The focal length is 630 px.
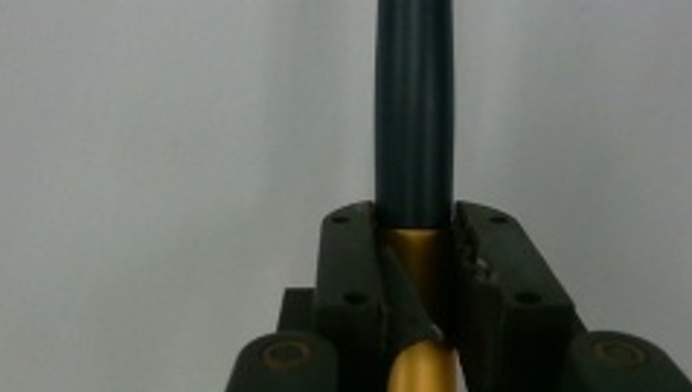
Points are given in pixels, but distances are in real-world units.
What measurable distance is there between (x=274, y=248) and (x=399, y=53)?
0.06m

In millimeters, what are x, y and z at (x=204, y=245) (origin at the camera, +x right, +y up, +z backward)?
(-29, -10, -132)

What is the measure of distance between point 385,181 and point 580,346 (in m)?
0.04

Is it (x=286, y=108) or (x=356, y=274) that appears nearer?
(x=356, y=274)

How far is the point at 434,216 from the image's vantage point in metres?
0.09

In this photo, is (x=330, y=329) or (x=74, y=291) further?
(x=74, y=291)

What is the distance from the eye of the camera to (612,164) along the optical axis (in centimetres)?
13.0

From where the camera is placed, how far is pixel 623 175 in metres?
0.13

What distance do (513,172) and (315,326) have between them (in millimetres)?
73

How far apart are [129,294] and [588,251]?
0.320 feet

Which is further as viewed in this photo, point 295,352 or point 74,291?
point 74,291

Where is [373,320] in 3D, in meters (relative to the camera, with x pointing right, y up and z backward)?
(0.003, -0.014, -0.070)

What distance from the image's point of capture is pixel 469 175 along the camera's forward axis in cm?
13.1

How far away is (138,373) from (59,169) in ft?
0.15

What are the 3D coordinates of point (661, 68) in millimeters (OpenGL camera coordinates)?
(65, 26, -128)

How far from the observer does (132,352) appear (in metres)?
0.14

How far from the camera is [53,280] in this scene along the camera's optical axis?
0.13 m

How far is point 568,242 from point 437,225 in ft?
0.18

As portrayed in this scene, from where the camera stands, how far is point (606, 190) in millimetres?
131

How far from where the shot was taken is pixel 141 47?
127 mm

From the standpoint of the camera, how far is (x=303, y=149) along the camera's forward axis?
0.13 meters
